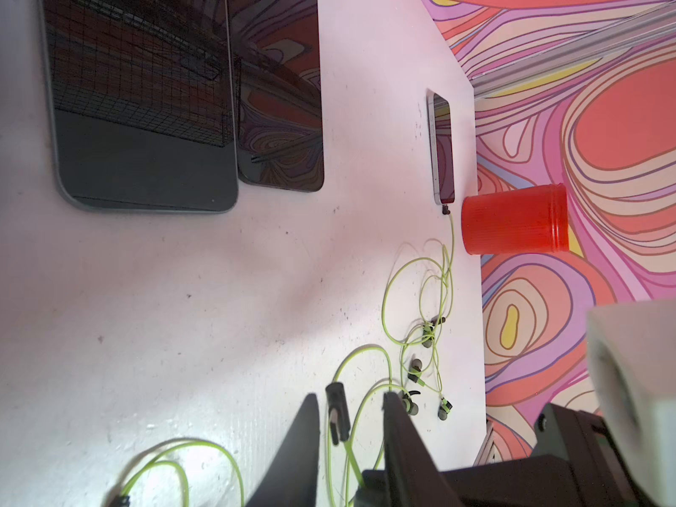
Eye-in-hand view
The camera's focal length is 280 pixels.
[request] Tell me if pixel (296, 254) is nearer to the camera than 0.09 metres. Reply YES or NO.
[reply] NO.
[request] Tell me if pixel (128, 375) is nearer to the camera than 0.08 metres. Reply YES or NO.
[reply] NO.
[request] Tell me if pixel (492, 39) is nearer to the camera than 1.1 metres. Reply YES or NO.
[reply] YES.
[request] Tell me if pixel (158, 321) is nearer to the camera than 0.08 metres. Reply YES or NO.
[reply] NO.
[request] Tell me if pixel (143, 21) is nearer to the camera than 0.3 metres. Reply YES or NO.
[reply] YES.
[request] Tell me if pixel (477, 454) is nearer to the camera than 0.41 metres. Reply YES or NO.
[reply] NO.
